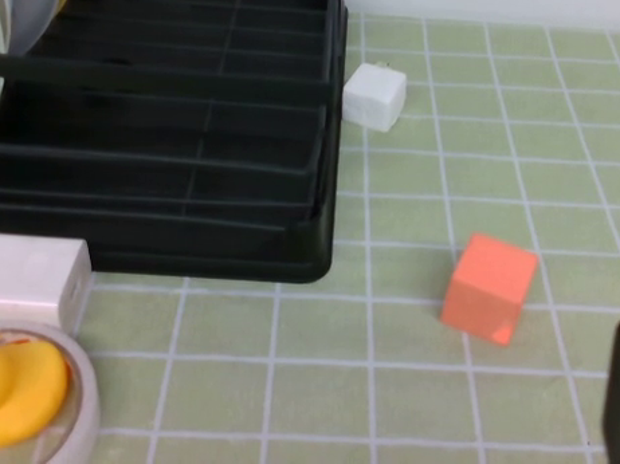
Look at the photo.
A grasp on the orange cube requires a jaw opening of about 4 cm.
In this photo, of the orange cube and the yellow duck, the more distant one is the orange cube.
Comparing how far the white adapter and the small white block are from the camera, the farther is the small white block.
